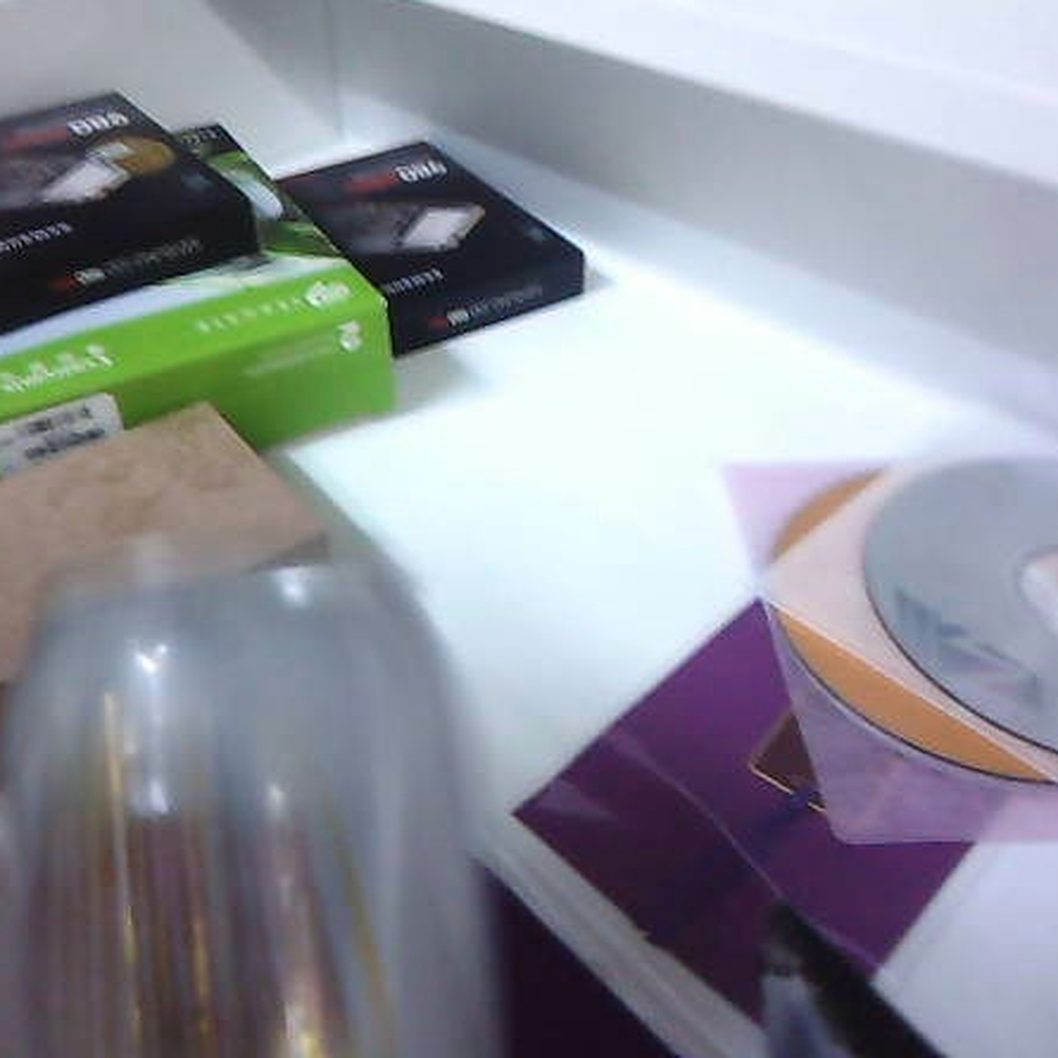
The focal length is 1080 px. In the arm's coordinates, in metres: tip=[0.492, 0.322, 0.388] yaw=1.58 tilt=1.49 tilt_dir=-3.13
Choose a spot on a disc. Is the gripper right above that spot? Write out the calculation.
Disc: at (1040, 607)
Spot straight below the gripper: below the picture
Error right in the picture ≈ 0.167 m
Error up in the picture ≈ 0.165 m
Picture right, in the arm's axes = (cos(yaw), sin(yaw)) = (cos(1.58), sin(1.58)) = (-0.009, 1.000)
Picture up, in the arm's axes = (-sin(yaw), cos(yaw)) = (-1.000, -0.009)
Move = error right * picture right + error up * picture up = 0.167 * (-0.009, 1.000) + 0.165 * (-1.000, -0.009) = (-0.167, 0.166) m
New position = tip + move = (0.492, 0.322) + (-0.167, 0.166) = (0.325, 0.488) m
Length of the move = sqrt((-0.167)^2 + 0.166^2) = 0.235 m
Lined up (within 0.02 m)? 0.235 >= 0.02, so no
